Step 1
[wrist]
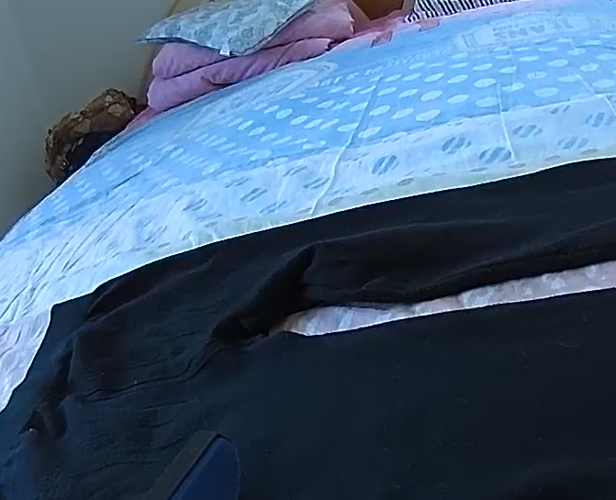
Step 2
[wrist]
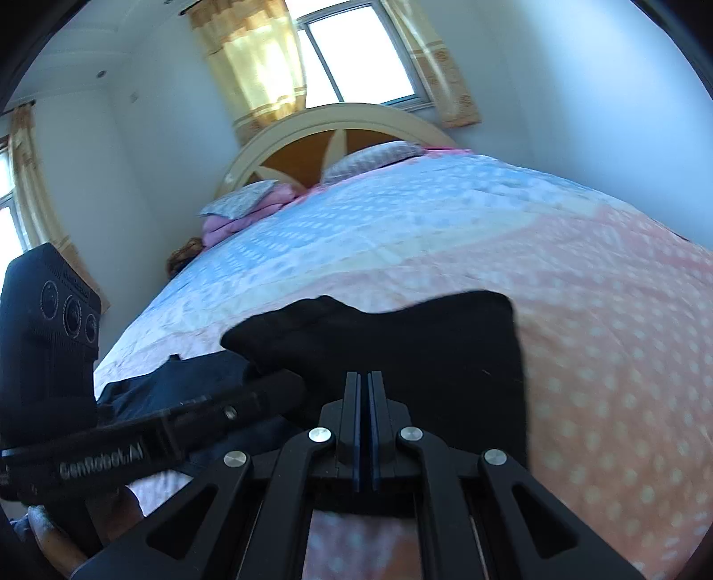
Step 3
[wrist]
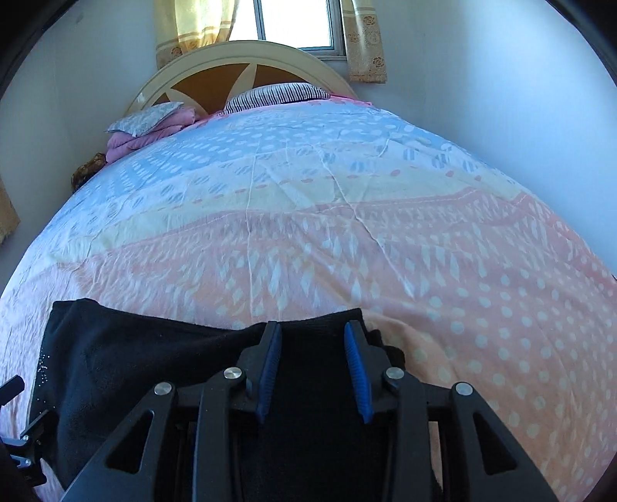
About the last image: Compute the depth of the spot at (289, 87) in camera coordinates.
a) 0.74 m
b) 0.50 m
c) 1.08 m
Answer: c
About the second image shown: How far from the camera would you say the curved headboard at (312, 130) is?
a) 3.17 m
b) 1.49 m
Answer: b
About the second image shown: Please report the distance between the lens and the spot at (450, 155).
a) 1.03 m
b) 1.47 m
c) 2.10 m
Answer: a
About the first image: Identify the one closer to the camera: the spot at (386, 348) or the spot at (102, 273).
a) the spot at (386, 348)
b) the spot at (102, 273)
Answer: a
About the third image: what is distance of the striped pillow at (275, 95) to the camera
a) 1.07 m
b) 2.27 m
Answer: a
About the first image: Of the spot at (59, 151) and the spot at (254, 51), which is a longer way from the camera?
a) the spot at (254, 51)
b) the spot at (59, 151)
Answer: b
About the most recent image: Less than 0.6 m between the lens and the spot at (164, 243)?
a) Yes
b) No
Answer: a
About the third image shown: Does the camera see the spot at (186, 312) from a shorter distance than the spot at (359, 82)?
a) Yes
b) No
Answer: a
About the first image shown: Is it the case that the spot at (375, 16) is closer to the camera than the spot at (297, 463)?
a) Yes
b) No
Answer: b
